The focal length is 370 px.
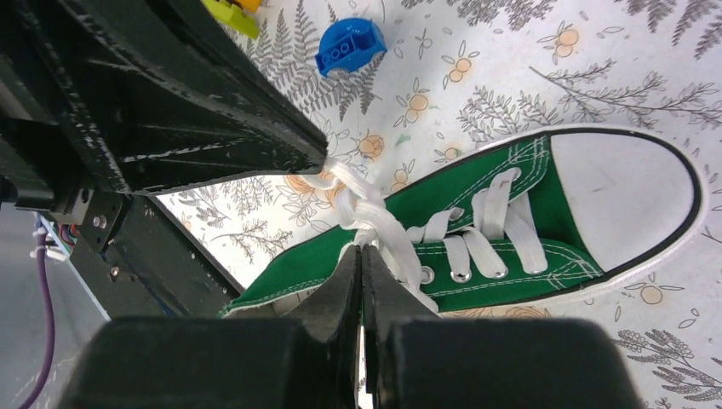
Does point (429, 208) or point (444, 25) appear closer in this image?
point (429, 208)

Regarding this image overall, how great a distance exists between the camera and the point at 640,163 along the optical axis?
162 millimetres

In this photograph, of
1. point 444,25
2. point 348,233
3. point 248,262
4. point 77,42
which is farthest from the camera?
point 248,262

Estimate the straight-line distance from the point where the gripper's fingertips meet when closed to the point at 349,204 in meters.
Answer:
0.04

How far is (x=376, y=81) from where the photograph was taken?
0.876 ft

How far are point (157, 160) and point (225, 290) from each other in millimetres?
196

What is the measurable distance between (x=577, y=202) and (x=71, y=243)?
50.0 cm

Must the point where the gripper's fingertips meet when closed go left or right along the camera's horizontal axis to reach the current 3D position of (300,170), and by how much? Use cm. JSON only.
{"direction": "left", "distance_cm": 2.8}

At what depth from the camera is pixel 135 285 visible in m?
0.36

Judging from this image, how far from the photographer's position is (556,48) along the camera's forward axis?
0.22m

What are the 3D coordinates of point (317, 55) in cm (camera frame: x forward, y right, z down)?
(26.7, -3.4, -11.1)

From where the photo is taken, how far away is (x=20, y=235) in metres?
0.47

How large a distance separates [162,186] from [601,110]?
22.7 cm

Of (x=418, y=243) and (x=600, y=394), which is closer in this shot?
(x=600, y=394)

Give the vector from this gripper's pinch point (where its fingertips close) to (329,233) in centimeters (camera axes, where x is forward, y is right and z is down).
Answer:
(9.0, -2.2, -0.2)

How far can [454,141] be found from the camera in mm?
240

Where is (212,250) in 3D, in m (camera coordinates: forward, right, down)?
(0.325, -0.135, 0.037)

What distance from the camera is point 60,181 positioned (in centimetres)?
12.2

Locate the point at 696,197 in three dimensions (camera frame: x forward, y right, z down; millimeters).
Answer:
(155, 141, -5)

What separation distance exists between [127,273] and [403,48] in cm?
33.8

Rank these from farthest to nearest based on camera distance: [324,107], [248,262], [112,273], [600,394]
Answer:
[112,273] → [248,262] → [324,107] → [600,394]

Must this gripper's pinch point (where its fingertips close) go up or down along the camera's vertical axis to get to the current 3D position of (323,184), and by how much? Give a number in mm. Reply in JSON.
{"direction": "up", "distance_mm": 30}

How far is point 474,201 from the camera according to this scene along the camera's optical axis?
0.18 meters

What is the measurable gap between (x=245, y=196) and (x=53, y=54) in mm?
227

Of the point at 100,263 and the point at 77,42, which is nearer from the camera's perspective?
the point at 77,42

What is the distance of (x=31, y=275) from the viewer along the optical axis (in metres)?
0.45

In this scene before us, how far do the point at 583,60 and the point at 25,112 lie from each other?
9.88 inches
